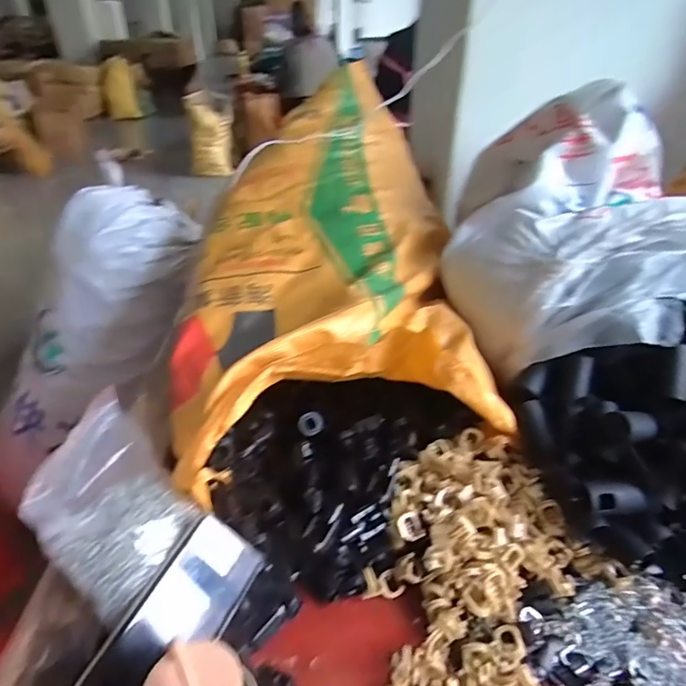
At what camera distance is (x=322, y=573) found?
1.533 feet

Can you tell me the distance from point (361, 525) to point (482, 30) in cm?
169.5

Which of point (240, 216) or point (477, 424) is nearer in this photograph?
point (477, 424)

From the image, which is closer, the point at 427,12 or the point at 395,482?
the point at 395,482

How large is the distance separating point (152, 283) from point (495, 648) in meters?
0.914

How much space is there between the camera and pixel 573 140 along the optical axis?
65.2cm

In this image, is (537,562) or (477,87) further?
(477,87)

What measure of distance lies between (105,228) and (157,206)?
0.536 ft

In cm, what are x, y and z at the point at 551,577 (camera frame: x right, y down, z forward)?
(19.5, 21.9, 45.7)

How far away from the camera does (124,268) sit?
1024 millimetres

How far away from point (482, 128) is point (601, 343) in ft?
4.522

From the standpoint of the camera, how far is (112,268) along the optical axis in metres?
1.021

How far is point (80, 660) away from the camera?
386mm

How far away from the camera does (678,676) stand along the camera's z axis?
0.405 m

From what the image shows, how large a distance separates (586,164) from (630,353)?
0.897ft

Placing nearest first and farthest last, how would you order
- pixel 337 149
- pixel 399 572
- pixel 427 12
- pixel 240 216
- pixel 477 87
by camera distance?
pixel 399 572 → pixel 240 216 → pixel 337 149 → pixel 427 12 → pixel 477 87

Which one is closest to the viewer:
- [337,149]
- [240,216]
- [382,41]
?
[240,216]

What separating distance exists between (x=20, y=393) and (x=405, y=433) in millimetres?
967

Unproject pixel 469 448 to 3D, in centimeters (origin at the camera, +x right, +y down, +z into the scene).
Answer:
(13.7, 11.5, 53.0)

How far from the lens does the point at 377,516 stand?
49.2 cm

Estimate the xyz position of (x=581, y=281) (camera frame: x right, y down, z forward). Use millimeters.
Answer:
(265, -68, 541)

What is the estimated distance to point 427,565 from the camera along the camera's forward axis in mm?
457

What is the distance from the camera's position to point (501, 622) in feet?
1.415
